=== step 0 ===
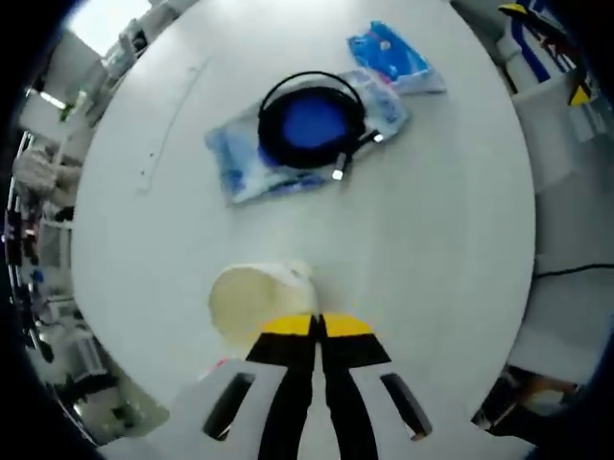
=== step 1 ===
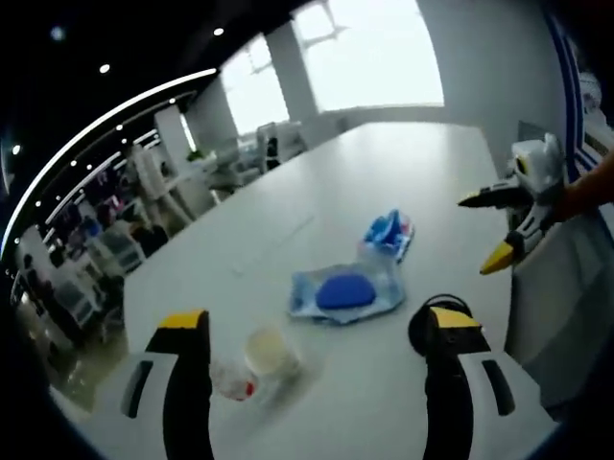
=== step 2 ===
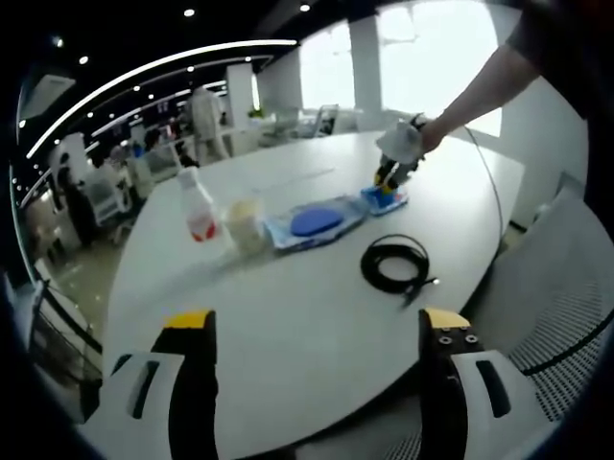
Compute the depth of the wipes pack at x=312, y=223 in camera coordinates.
402 mm, roughly.
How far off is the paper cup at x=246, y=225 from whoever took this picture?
That's 313 mm.
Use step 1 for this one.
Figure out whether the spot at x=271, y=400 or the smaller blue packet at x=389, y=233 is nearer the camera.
Pretty sure it's the spot at x=271, y=400.
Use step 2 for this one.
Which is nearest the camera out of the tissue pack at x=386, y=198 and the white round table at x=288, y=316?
Looks like the white round table.
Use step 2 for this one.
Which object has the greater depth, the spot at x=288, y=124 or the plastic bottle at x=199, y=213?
The spot at x=288, y=124.
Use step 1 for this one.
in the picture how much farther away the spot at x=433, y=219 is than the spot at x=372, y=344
Roughly 195 mm.
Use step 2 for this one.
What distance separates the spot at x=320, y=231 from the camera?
390 mm from the camera.
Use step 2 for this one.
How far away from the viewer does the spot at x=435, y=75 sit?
About 1602 mm from the camera.
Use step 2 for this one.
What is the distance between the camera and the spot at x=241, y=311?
Maybe 254 mm.
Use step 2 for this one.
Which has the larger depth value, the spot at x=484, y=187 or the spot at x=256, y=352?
I think the spot at x=484, y=187.
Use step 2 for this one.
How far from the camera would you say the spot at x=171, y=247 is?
That's 386 mm.
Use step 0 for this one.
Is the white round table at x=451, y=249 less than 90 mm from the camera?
no
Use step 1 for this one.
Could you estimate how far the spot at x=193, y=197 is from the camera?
The depth is 2624 mm.
